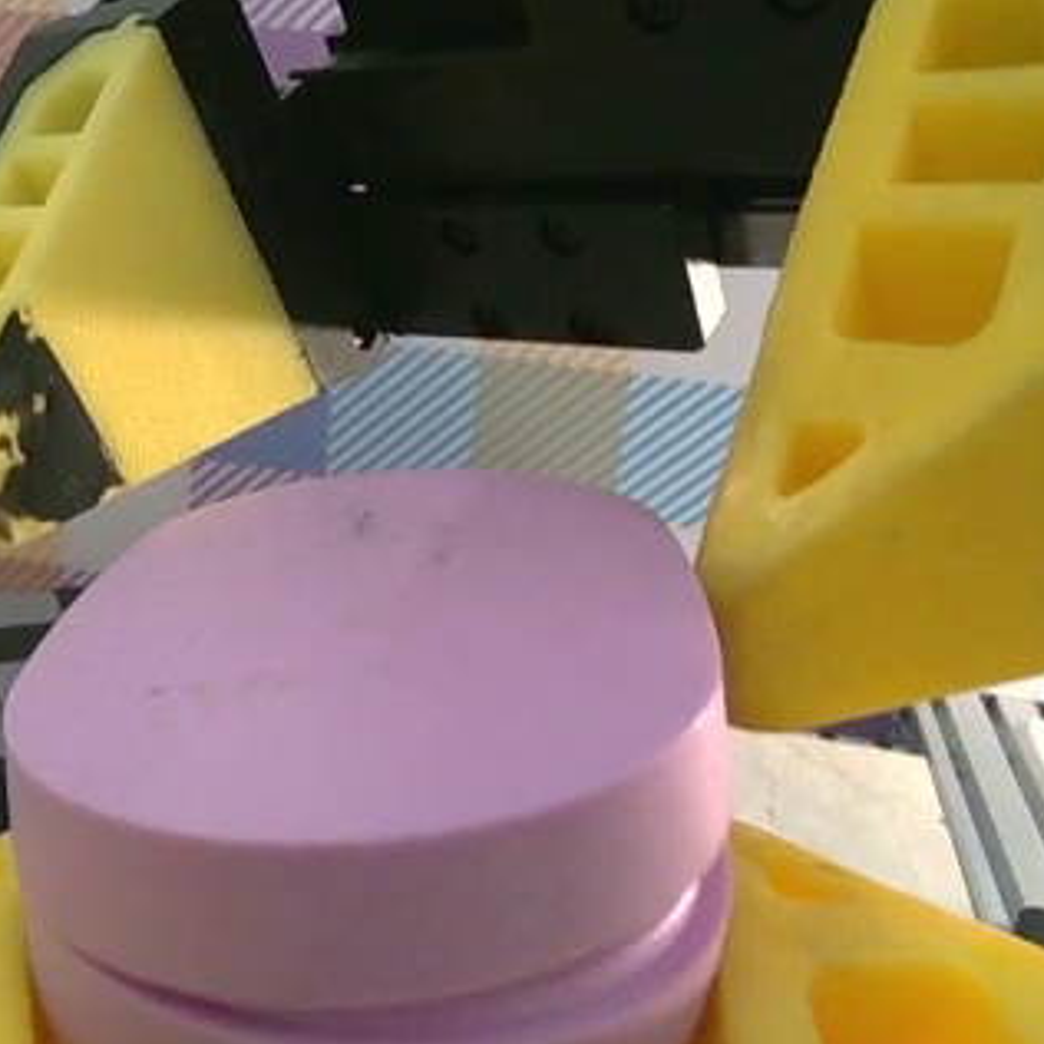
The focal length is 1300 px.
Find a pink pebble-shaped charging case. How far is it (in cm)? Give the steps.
Location: (371, 748)
Endpoints: (14, 840), (725, 840)
Apparent span = 725 - 14 = 711 px
Real span ~ 3.6 cm
Depth = focal length * real span / apparent span = 1300 * 3.6 / 711 = 6.6 cm
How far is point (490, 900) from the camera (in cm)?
5.5
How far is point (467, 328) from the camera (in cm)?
19.2
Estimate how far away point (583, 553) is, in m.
0.09
